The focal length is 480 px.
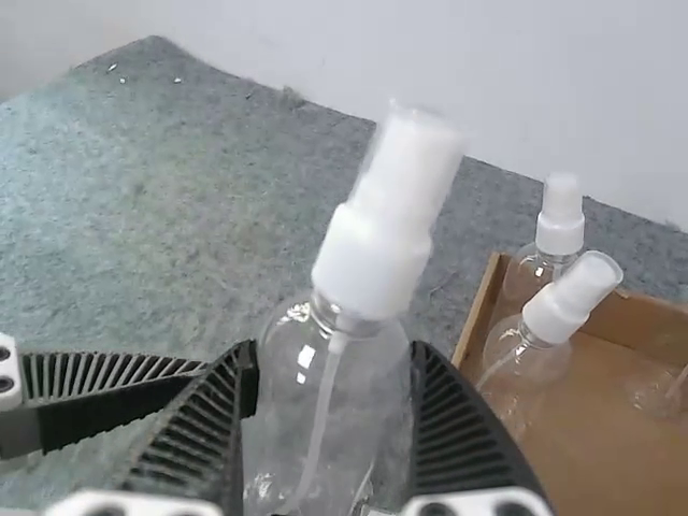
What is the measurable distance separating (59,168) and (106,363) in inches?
16.03

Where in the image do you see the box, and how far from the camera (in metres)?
(603,431), 0.305 metres

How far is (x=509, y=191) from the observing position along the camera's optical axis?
459 millimetres

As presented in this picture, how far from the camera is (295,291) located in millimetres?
378

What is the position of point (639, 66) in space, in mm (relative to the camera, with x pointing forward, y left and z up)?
(362, -212, 144)

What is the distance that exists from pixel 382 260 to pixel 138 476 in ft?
0.196

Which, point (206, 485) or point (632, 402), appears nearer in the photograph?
point (206, 485)

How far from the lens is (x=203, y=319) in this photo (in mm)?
361

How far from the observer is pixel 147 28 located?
656mm

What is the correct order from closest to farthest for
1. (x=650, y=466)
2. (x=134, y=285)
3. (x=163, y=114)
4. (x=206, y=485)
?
(x=206, y=485)
(x=650, y=466)
(x=134, y=285)
(x=163, y=114)

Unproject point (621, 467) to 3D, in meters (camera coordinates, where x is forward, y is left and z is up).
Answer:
(0.290, -0.160, -0.124)

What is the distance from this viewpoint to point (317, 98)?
56.0 cm

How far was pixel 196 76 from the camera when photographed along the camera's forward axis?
1.974 feet

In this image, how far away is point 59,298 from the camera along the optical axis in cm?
37.5

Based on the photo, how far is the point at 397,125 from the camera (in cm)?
10.3

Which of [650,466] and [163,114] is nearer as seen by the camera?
[650,466]

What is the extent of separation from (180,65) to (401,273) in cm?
61.6

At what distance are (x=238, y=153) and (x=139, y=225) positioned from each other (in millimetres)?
126
